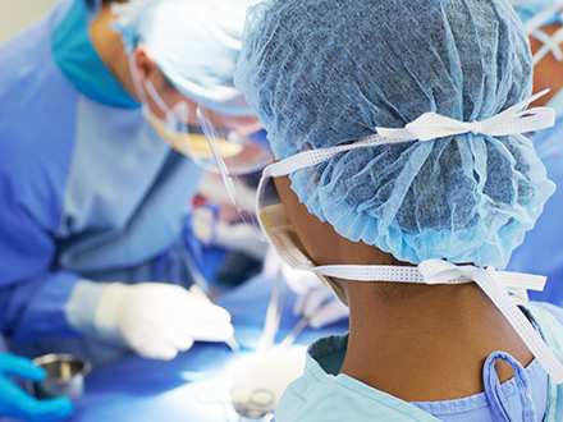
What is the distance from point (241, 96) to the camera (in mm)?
1237

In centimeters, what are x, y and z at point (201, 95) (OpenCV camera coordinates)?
(-14, -20, 131)

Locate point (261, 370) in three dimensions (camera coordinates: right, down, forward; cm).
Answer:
(-4, 30, 142)

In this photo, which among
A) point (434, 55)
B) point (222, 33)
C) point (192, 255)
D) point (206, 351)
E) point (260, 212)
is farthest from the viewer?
point (192, 255)

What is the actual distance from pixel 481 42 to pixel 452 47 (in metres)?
0.04

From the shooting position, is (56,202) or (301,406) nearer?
(301,406)

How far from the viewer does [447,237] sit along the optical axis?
729 millimetres

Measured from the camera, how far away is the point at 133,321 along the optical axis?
1659 mm

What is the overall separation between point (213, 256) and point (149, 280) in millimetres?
368

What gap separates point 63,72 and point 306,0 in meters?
1.13

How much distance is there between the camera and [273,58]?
30.1 inches

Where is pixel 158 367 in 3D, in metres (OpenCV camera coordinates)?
(-0.27, 0.34, 1.65)

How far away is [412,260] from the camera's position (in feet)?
2.48

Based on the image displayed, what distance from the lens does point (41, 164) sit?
1704 mm

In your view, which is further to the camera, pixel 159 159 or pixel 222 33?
pixel 159 159

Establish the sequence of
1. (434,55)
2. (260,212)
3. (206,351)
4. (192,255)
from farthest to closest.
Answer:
(192,255) > (206,351) > (260,212) > (434,55)

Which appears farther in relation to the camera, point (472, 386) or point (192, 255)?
point (192, 255)

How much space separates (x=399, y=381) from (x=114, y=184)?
4.03ft

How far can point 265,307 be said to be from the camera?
1.74 m

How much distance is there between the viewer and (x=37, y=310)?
1782 mm

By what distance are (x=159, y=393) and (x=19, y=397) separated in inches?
12.2

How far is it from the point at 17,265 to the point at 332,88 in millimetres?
1269

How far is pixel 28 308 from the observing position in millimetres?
1788
